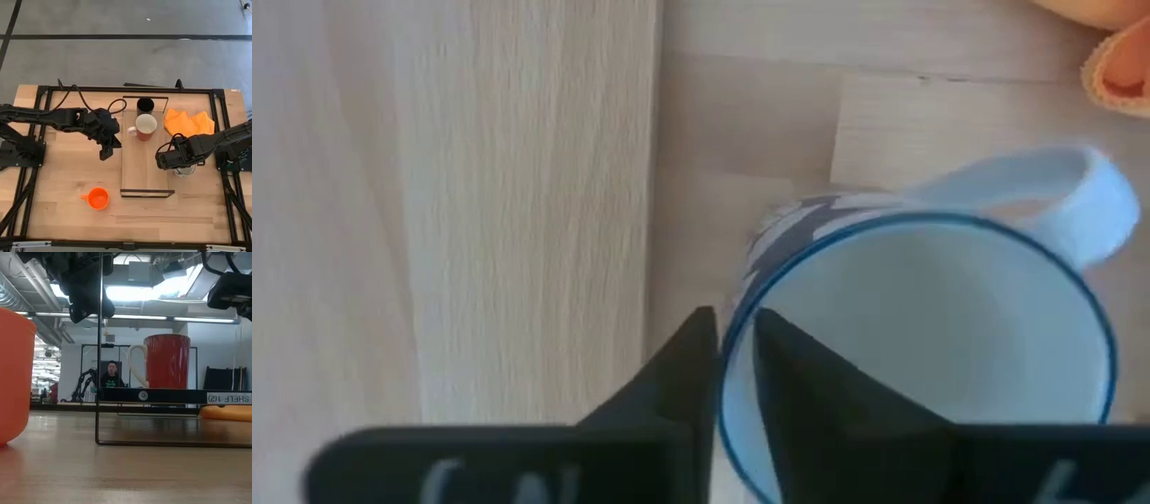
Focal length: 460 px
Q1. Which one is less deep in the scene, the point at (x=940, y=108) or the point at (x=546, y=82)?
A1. point at (x=546, y=82)

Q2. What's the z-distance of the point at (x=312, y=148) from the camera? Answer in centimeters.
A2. 16.2

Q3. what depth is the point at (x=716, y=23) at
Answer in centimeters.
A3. 18.4

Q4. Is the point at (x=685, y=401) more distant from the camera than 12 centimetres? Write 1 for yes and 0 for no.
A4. 0

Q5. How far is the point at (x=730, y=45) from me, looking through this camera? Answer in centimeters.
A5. 18.5

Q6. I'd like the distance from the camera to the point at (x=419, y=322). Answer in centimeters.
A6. 17.5

